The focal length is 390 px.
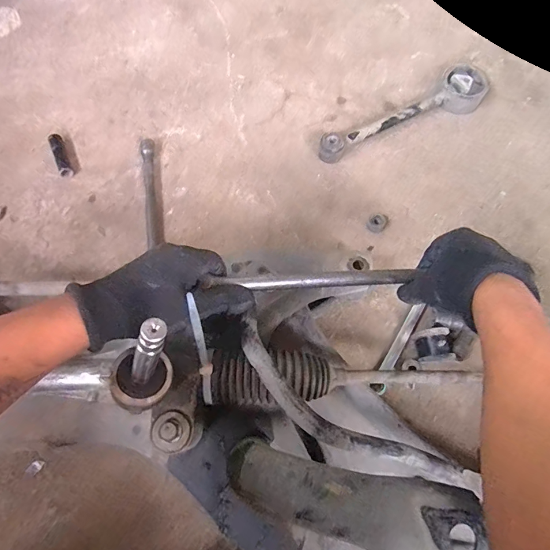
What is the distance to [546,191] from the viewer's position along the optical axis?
607 mm

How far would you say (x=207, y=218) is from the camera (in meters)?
0.598

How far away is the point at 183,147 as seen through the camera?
2.104 ft

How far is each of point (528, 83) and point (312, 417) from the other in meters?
0.709

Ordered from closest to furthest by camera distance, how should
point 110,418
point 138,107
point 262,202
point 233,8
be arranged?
1. point 110,418
2. point 262,202
3. point 138,107
4. point 233,8

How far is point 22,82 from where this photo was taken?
0.690 metres

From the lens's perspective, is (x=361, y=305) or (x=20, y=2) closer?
(x=361, y=305)

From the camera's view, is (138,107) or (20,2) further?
(20,2)

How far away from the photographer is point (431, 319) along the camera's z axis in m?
0.526

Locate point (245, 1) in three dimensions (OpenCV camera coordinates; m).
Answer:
(-0.057, -0.534, 0.762)

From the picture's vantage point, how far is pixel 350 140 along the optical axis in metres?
0.619

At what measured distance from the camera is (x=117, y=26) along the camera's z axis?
737mm

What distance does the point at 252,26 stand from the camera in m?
0.735

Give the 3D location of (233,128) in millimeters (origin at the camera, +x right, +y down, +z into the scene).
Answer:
(-71, -248, 659)

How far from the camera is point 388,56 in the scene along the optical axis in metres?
0.709

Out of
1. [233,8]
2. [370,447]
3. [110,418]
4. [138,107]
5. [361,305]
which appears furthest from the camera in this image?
[233,8]

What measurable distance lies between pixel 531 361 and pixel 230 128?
0.564 metres

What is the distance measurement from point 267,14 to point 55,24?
0.405 m

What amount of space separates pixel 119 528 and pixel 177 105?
62.6cm

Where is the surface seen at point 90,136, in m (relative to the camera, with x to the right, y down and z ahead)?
(-0.307, -0.230, 0.650)

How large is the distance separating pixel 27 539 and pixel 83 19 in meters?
0.853

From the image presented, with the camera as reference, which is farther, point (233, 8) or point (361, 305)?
point (233, 8)

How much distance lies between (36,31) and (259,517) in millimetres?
898
